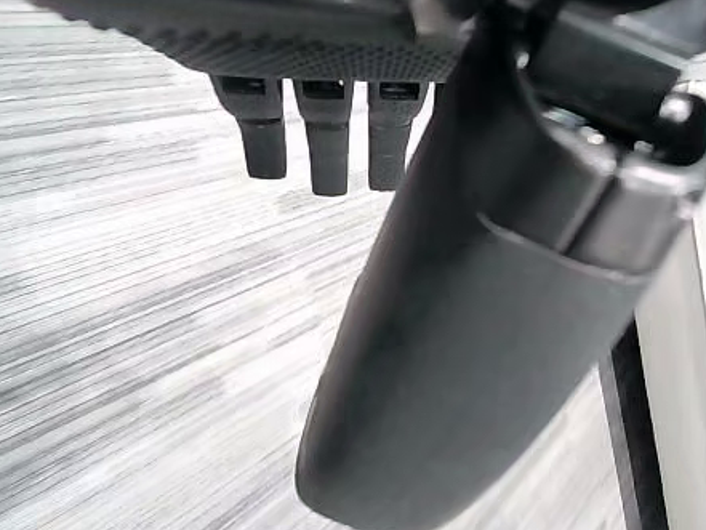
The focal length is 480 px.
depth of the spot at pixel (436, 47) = 0.066 metres
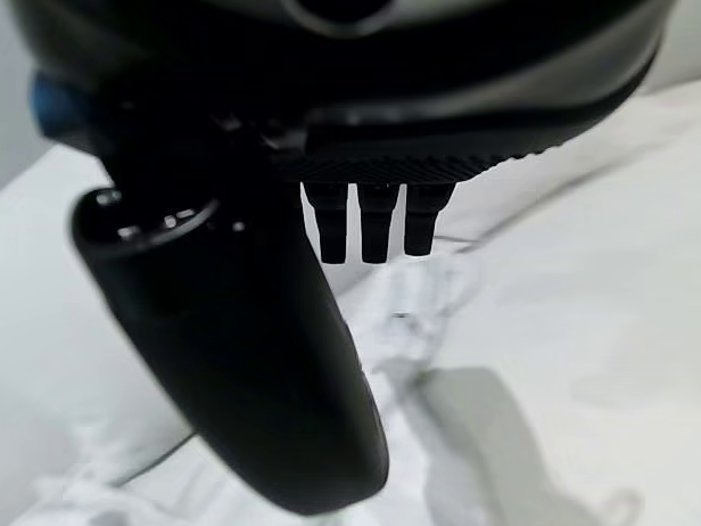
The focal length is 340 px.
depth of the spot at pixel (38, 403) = 0.436 metres
